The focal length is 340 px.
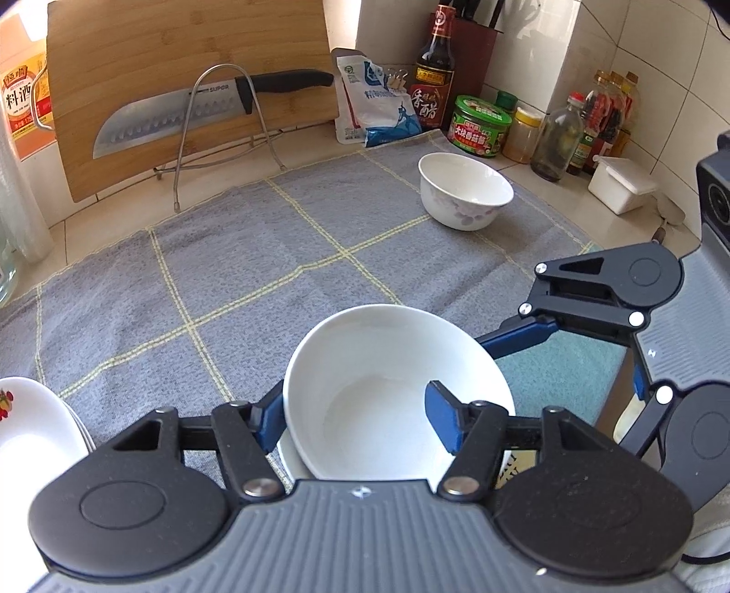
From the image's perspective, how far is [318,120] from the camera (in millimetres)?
406

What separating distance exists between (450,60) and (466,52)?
61 mm

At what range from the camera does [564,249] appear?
1.232 ft

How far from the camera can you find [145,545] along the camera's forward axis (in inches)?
1.47

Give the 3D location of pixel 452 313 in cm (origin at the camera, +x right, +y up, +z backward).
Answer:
(7.9, -0.6, -28.6)

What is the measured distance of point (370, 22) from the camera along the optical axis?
0.42m

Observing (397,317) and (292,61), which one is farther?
(292,61)

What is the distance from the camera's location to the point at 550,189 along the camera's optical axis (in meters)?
0.49

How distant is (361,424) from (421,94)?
535mm

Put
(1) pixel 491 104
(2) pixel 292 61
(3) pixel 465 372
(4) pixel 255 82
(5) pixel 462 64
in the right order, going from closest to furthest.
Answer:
1. (3) pixel 465 372
2. (4) pixel 255 82
3. (2) pixel 292 61
4. (5) pixel 462 64
5. (1) pixel 491 104

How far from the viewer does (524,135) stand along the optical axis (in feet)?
1.65

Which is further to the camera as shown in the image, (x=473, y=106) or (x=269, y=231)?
(x=473, y=106)

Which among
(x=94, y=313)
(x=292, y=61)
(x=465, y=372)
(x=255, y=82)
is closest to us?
(x=465, y=372)

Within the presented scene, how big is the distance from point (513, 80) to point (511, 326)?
59.0 centimetres

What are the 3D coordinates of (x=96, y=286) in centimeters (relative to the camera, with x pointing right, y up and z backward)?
(-24.9, 1.9, -24.9)

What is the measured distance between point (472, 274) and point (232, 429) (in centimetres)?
28.1

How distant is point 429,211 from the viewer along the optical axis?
0.36 m

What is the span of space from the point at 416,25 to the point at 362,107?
0.797 ft

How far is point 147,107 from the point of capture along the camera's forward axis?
0.26 m

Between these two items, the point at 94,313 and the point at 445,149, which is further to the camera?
the point at 445,149

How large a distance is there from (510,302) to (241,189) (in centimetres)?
31.7

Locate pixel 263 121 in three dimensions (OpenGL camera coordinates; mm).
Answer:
(-116, 219, -348)

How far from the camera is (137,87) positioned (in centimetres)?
24.1
